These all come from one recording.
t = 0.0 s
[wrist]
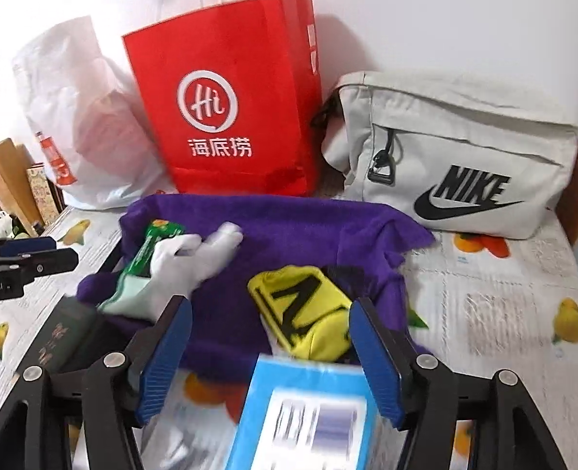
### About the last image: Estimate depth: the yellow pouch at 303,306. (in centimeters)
26.2 cm.

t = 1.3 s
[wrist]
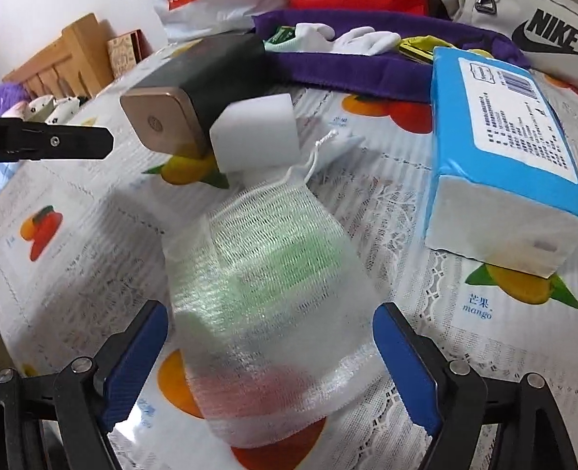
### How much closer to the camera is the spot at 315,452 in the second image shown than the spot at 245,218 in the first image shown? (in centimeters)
28.3 cm.

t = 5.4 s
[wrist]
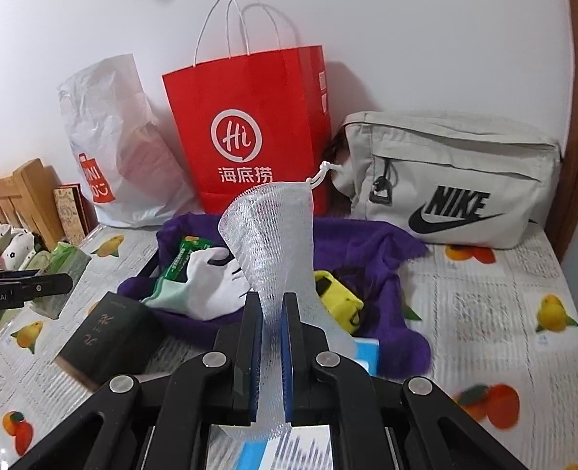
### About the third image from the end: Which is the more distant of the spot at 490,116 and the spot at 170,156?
The spot at 170,156.

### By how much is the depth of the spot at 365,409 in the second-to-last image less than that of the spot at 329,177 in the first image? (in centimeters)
32.8 cm.

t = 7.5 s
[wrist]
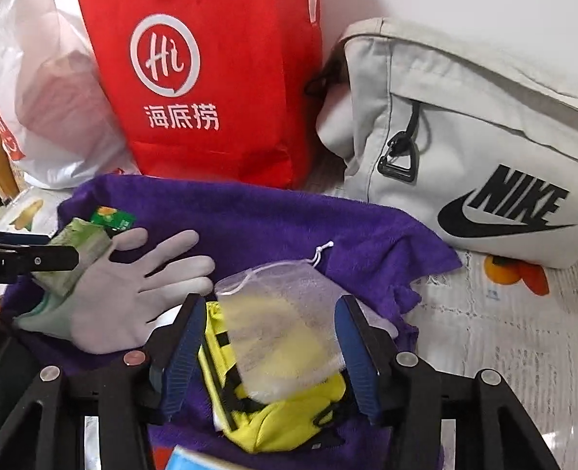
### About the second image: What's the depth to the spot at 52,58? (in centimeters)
74.7 cm.

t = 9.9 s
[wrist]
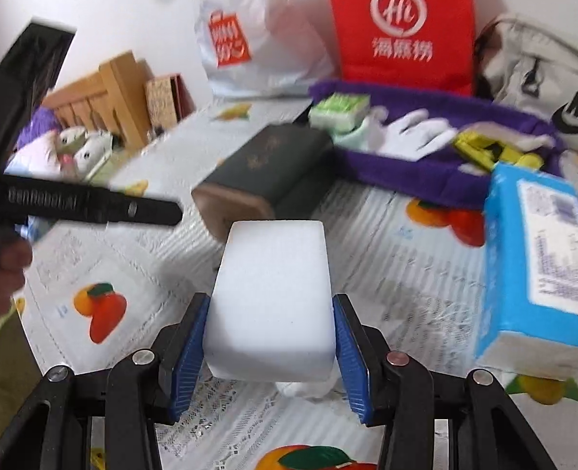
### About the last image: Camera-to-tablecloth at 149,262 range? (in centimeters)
26.9 cm.

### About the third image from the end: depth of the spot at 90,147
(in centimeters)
41.0 cm.

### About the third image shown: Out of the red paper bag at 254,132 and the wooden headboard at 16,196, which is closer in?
The red paper bag.

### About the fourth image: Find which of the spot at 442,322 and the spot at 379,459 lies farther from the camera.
The spot at 442,322.

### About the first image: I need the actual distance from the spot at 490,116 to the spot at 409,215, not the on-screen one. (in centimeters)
15.7 cm.

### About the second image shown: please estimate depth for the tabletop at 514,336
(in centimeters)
11.2 cm.

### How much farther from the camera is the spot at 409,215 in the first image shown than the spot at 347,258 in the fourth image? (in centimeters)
10.7 cm.

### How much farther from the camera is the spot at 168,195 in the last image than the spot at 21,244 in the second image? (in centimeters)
14.2 cm.

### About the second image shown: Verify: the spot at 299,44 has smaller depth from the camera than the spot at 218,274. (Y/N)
N.

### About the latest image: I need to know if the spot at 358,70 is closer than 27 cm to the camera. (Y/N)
N.

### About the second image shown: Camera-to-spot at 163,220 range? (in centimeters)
19.0 cm.

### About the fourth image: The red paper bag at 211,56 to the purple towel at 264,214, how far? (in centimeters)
14.8 cm.

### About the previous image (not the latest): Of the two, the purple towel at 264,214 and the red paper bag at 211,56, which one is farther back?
The purple towel.

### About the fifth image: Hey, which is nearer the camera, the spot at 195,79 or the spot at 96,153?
The spot at 195,79.

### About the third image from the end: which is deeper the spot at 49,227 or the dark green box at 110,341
The spot at 49,227.

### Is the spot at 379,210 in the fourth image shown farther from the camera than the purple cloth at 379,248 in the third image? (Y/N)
N.

